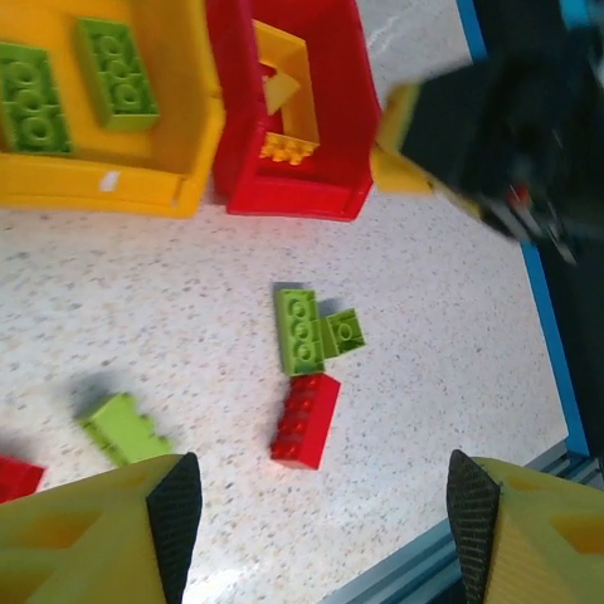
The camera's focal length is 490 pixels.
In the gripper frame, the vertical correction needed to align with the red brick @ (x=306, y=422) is 6 in down.
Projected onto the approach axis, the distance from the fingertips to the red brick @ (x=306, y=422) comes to 7 in.
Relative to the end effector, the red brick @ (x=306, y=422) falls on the left.
